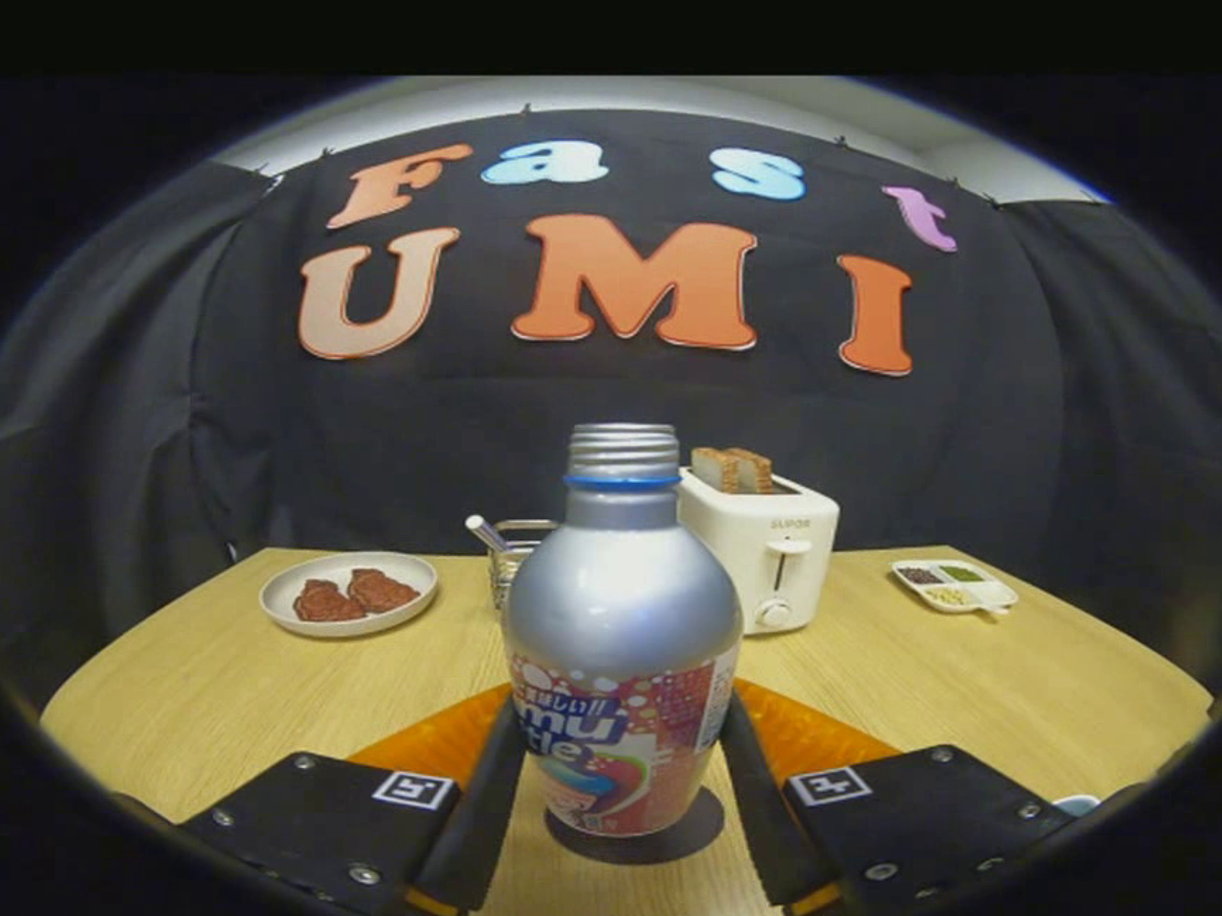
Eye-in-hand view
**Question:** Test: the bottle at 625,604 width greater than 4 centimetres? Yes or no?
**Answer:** Yes

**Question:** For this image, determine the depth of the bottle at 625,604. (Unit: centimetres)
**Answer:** ~9.4 centimetres

